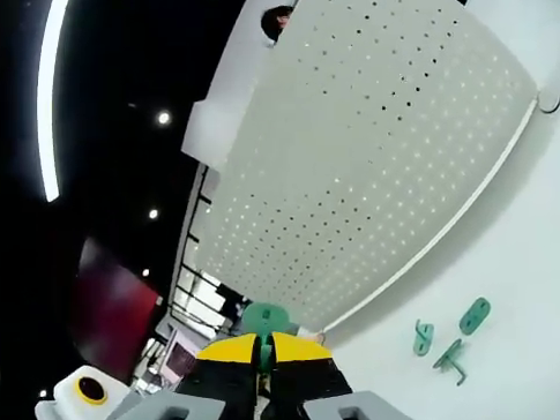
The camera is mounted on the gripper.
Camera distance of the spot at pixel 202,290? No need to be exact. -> Approximately 528 centimeters.
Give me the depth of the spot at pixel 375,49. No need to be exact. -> Depth: 25 centimeters.
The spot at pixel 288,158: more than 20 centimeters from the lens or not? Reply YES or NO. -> YES
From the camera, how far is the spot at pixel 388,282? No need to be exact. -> About 42 centimeters from the camera.
